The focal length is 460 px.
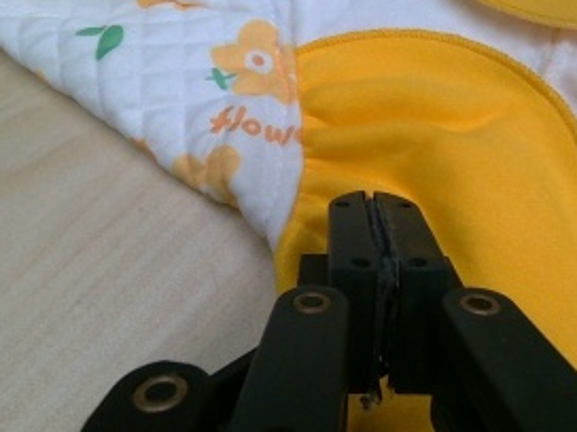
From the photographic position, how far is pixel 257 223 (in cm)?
10.8

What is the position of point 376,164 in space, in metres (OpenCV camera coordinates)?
(0.021, -0.012, 0.106)

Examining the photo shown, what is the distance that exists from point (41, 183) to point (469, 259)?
110 millimetres

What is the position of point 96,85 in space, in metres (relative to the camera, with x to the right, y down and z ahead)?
(-0.053, -0.036, 0.132)

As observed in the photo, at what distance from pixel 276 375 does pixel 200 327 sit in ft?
0.183

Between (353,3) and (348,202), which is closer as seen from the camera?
(348,202)

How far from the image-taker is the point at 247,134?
0.120 metres

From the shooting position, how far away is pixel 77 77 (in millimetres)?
134

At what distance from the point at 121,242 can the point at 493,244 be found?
88mm

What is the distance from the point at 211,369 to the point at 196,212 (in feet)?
0.132

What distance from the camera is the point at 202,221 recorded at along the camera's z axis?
0.123m

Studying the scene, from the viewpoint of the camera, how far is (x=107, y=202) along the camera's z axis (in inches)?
4.93

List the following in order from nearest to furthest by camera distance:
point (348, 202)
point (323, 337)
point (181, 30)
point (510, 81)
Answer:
point (323, 337) → point (348, 202) → point (510, 81) → point (181, 30)

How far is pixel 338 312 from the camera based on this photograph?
6.9 centimetres

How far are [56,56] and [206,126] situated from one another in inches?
2.06

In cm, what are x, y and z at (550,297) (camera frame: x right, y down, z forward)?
(5.3, 1.7, 8.8)

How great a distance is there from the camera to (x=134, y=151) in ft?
0.434

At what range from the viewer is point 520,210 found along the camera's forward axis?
3.69 inches

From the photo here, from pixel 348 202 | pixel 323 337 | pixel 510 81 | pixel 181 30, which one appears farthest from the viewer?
pixel 181 30

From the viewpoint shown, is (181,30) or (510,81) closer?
(510,81)

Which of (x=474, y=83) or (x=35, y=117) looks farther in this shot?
(x=35, y=117)

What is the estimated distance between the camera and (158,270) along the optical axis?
0.117 metres
